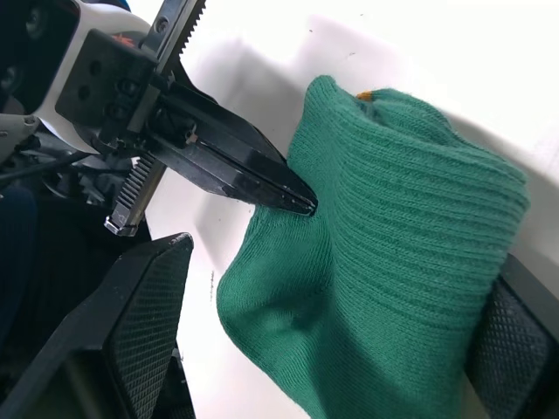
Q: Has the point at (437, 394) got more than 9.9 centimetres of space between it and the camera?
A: nope
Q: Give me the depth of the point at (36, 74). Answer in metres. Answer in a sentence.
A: The distance between the lens and the point at (36, 74) is 0.113 metres.
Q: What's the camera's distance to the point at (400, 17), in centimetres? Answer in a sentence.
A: The point at (400, 17) sits 13.0 centimetres from the camera.
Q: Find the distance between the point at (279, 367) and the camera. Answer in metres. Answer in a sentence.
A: The point at (279, 367) has a depth from the camera of 0.112 metres.
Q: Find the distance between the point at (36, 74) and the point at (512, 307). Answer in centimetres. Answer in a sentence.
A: Measured in 3D, the distance from the point at (36, 74) to the point at (512, 307) is 14.8 centimetres.
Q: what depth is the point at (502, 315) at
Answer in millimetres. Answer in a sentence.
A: The estimated depth of the point at (502, 315) from the camera is 64 millimetres.
